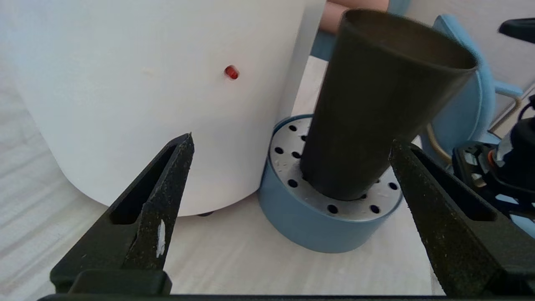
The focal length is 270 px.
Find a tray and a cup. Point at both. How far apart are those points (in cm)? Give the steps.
Tray: at (318, 230), depth ≈ 20.8 cm
Cup: at (376, 105), depth ≈ 14.3 cm
Difference across the image ≈ 8.7 cm
Depth difference = 20.8 - 14.3 = 6.5 cm
Distance = √(difference across the image² + depth difference²) = √(8.7² + 6.5²) = 10.9 cm
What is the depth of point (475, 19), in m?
0.933
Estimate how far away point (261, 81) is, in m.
0.150
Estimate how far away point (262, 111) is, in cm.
16.9
